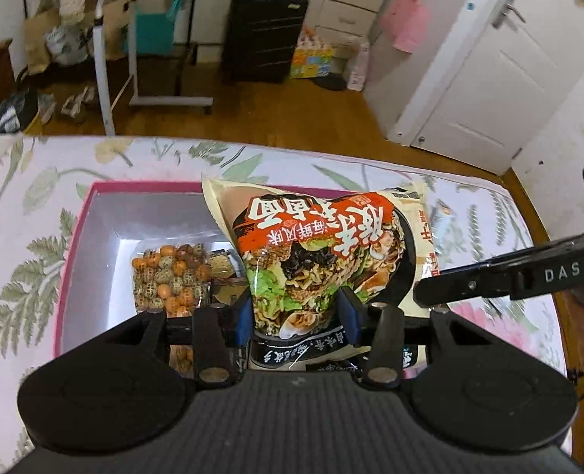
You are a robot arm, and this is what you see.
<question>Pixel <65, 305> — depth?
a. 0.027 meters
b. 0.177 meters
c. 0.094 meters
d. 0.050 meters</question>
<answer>b</answer>
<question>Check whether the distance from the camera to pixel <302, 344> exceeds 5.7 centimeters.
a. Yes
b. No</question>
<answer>a</answer>
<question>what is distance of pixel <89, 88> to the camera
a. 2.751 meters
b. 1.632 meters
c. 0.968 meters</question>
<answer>c</answer>
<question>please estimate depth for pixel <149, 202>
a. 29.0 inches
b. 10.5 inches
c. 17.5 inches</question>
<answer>b</answer>
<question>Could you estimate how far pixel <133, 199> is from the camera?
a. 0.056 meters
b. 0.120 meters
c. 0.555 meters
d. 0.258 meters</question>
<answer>d</answer>
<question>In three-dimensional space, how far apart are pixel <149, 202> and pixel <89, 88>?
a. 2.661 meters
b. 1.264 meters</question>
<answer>b</answer>
